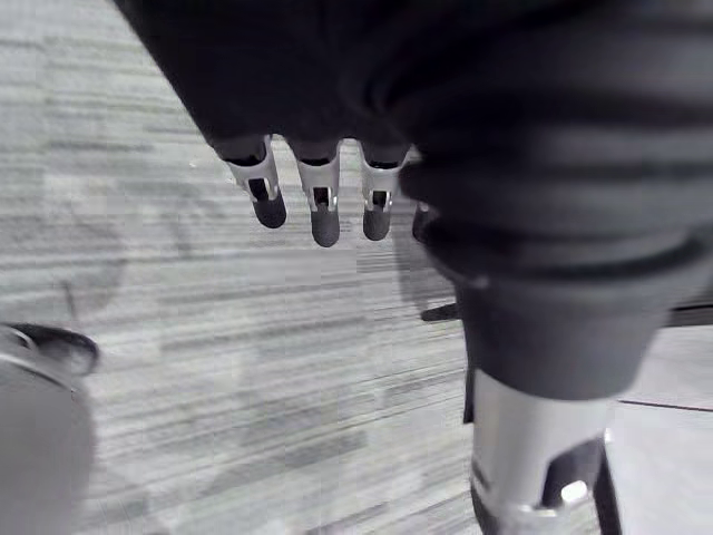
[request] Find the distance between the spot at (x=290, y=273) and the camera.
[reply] Roughly 56.6 centimetres.
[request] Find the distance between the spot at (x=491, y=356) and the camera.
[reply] Roughly 7.7 centimetres.
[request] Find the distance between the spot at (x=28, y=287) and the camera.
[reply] Roughly 43.2 centimetres.
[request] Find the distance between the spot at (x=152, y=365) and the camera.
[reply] Roughly 47.6 centimetres.
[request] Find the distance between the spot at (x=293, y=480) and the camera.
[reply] Roughly 54.2 centimetres.
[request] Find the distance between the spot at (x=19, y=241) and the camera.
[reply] Roughly 43.2 centimetres.
